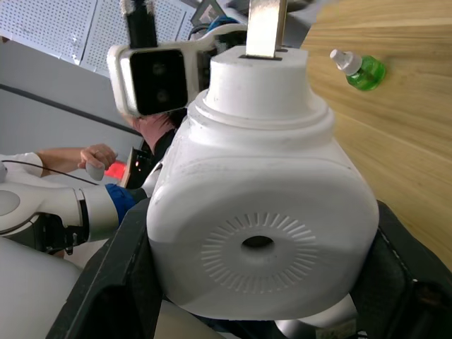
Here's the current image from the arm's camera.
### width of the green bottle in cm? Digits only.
3.8

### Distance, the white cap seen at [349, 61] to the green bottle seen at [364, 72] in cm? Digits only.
3.0

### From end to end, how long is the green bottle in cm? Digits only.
8.3

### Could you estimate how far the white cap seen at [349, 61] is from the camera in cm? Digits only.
37.0

